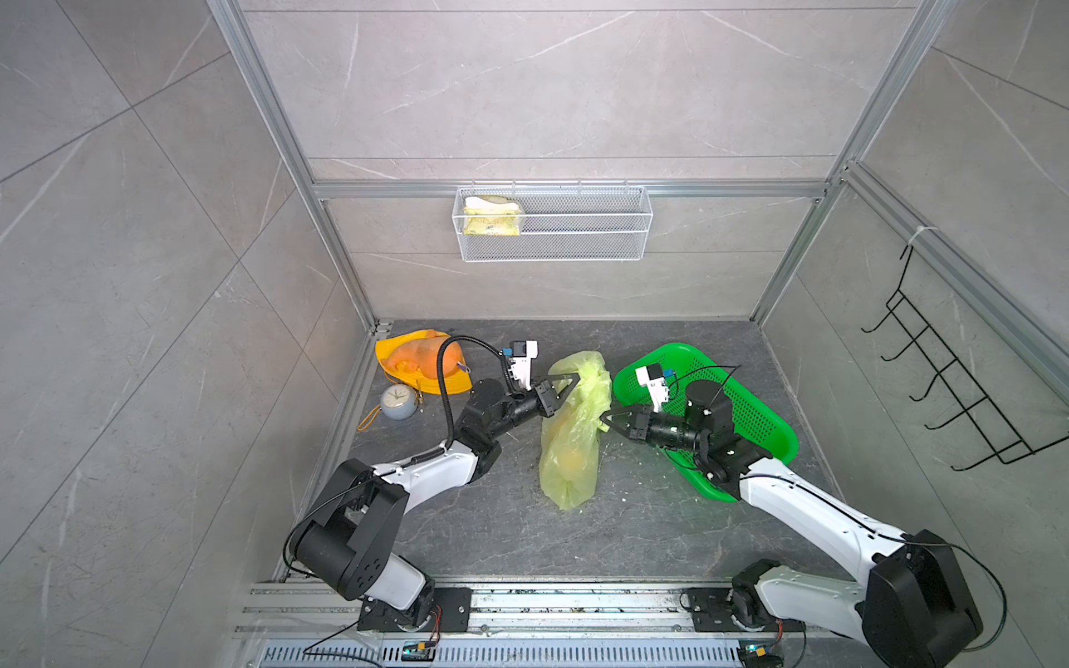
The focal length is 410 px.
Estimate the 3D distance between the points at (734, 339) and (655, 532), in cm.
63.6
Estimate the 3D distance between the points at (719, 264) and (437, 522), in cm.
96.1
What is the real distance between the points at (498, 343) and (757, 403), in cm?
68.9
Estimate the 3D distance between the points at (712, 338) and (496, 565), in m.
0.848
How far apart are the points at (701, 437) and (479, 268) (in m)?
0.740
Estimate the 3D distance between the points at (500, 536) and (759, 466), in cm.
52.3
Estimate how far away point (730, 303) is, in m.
1.227
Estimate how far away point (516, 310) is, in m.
1.252
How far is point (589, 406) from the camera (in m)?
0.759
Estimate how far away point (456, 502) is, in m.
0.886
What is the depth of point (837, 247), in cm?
94.6
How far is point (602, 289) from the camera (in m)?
1.188
